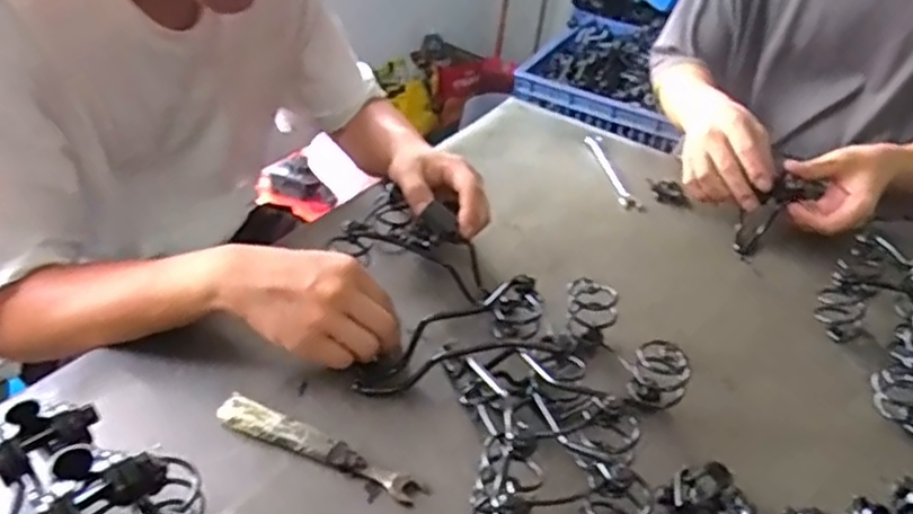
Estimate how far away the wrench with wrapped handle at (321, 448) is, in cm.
54.9
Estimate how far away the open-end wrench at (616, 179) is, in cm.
95.0
